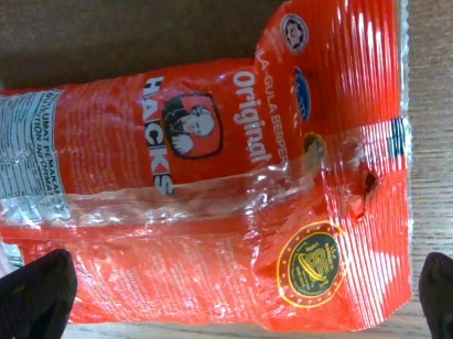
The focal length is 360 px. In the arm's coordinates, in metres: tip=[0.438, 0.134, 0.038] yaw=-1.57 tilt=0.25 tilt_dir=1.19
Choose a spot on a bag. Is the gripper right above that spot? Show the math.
Bag: at (208, 174)
Spot straight below the gripper: (251, 251)
Gap right in the picture ≈ -0.013 m
Gap up in the picture ≈ 0.023 m
Picture right, in the arm's axes = (cos(yaw), sin(yaw)) = (cos(-1.57), sin(-1.57)) = (0.001, -1.000)
Picture up, in the arm's axes = (-sin(yaw), cos(yaw)) = (1.000, 0.001)
Move = gap right × picture right + gap up × picture up = -0.013 × (0.001, -1.000) + 0.023 × (1.000, 0.001) = (0.023, 0.013) m
Target = tip + move = (0.438, 0.134) + (0.023, 0.013) = (0.461, 0.147) m
Length of the move = √(0.023² + 0.013²) = 0.026 m
Lined up (within 0.02 m)? 0.026 ≥ 0.02, so no
